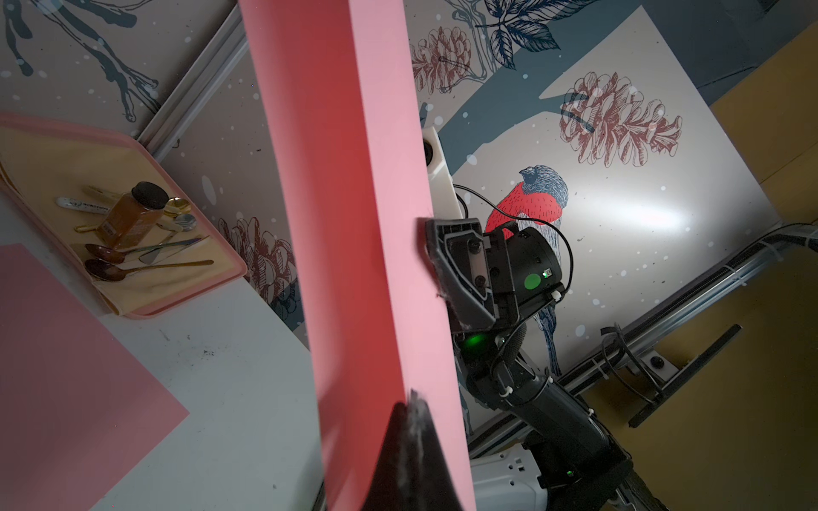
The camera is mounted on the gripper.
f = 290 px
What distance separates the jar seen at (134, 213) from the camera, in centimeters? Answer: 43.5 centimeters.
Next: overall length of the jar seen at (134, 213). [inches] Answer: 4.6 inches.
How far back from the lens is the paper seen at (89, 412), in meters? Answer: 0.322 meters.
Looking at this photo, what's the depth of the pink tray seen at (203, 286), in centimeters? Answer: 53.7 centimeters.
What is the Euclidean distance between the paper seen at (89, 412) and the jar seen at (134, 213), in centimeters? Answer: 25.5 centimeters.
